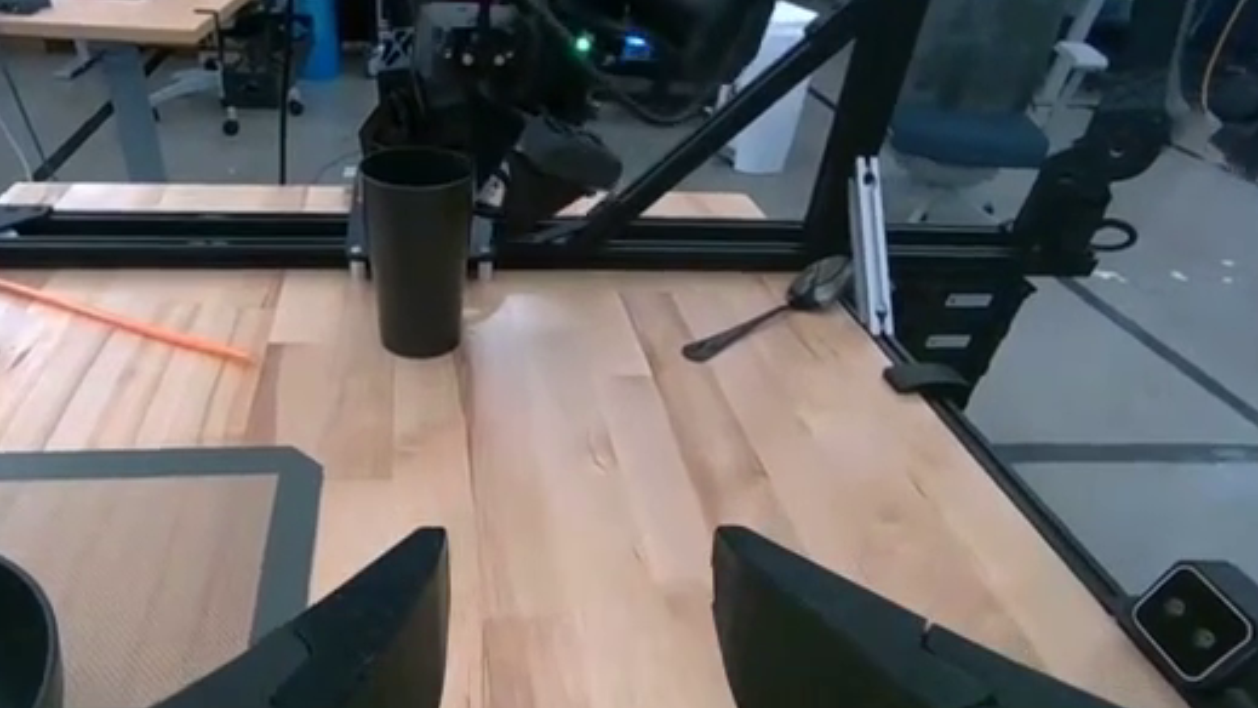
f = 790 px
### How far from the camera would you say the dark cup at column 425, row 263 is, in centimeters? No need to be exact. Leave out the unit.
53

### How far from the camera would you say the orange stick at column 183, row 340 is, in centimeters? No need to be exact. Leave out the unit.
56

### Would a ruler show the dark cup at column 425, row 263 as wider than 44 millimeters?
yes

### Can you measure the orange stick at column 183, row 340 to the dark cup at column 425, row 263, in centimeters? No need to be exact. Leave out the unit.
19

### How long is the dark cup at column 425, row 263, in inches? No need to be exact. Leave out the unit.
6

